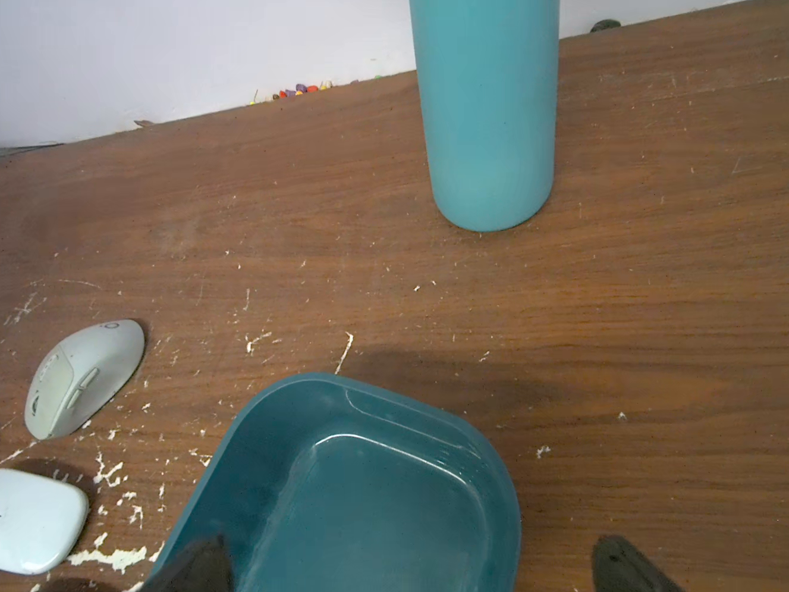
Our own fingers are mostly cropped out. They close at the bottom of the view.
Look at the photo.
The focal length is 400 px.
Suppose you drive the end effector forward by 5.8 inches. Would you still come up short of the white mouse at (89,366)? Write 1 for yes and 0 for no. 1
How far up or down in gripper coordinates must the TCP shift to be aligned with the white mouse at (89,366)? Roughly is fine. 7 centimetres down.
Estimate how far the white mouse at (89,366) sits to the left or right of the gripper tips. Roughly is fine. 25 centimetres to the left.
